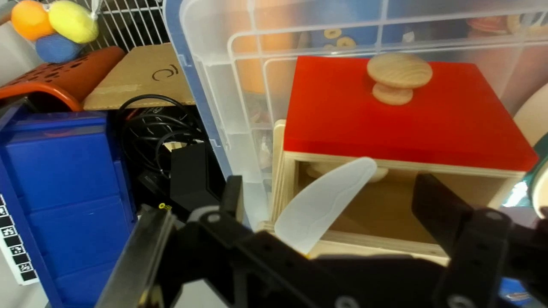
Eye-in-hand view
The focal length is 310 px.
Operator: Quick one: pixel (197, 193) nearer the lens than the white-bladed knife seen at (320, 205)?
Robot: no
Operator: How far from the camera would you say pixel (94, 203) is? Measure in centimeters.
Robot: approx. 45.3 cm
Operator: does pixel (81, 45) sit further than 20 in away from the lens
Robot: yes
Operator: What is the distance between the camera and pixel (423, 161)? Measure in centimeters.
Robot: approx. 14.9 cm
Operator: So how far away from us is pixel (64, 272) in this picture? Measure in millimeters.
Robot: approx. 474 mm
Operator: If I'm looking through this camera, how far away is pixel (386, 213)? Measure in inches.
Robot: approx. 9.2 in
